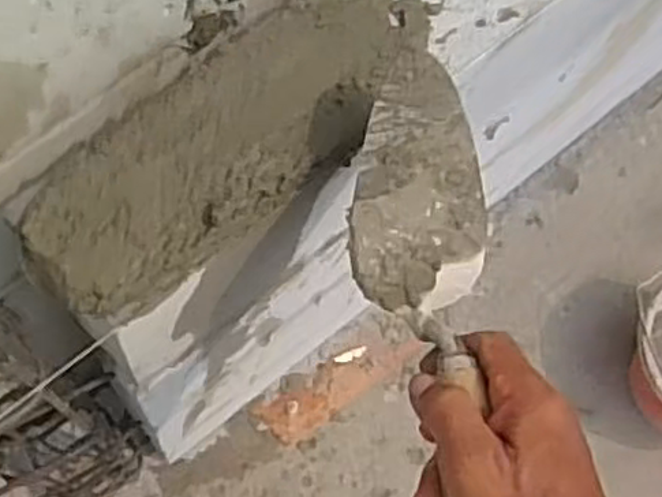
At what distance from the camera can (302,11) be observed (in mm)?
537

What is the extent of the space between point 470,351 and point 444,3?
0.745 feet

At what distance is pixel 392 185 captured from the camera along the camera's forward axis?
46.8 cm

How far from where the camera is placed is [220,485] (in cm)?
124.6

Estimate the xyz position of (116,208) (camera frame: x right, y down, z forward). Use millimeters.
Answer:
(-118, -22, 478)

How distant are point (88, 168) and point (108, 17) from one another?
10.7cm

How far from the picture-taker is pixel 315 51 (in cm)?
52.6

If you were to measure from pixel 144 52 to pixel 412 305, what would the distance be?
269 millimetres

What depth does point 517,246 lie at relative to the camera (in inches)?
56.53

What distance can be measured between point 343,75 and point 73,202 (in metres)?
0.17

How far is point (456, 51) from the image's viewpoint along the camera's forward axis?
545mm

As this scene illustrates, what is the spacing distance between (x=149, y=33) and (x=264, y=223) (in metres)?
0.17

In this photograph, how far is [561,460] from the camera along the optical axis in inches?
15.55

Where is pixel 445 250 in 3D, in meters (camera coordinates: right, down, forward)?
(0.059, 0.001, 0.480)

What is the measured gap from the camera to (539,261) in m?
1.44

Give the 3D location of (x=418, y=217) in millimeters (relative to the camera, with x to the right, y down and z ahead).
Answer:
(44, -16, 472)

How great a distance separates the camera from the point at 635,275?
1.46 m
